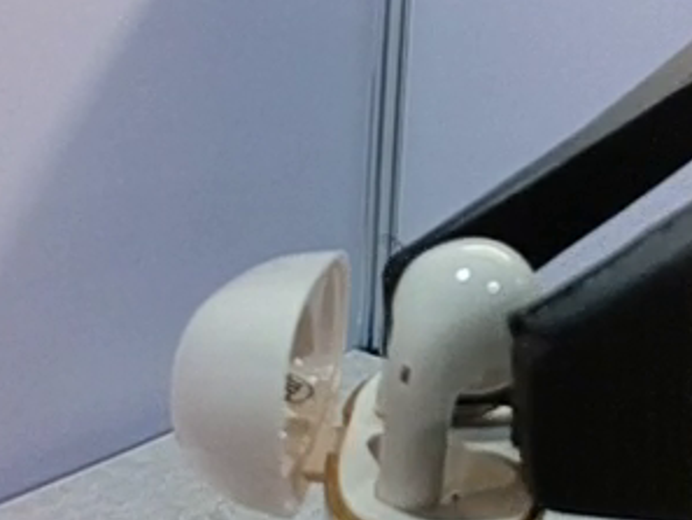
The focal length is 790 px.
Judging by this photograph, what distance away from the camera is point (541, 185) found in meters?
0.087

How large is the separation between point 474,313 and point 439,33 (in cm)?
91.7

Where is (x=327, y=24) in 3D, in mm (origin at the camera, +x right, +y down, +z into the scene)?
(-24, -270, 886)

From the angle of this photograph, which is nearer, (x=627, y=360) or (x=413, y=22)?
(x=627, y=360)

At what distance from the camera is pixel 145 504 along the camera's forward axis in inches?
25.58

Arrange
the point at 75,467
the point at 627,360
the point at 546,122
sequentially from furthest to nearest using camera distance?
the point at 546,122 → the point at 75,467 → the point at 627,360

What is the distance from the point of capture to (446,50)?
93.6cm

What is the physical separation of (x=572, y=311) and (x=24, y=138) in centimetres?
63.2

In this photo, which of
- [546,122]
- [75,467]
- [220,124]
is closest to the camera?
[75,467]

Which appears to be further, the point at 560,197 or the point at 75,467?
the point at 75,467

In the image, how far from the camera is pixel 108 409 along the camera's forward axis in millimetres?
736

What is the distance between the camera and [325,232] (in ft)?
3.134

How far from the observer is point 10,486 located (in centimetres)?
65.5

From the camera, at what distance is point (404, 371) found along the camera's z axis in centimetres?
7.2

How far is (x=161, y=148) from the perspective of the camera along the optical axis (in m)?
0.733

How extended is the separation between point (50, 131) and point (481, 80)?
51.1cm

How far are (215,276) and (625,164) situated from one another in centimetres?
75.3

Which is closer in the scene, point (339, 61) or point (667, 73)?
point (667, 73)

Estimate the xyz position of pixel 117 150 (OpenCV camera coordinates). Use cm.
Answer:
(-20.7, -9.6, 69.2)

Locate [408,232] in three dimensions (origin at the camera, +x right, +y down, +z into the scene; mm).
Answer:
(82, -36, 1026)

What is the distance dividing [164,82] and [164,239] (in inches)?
5.87

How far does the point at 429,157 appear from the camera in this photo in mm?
981

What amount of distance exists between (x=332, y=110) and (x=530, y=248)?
85.9 cm
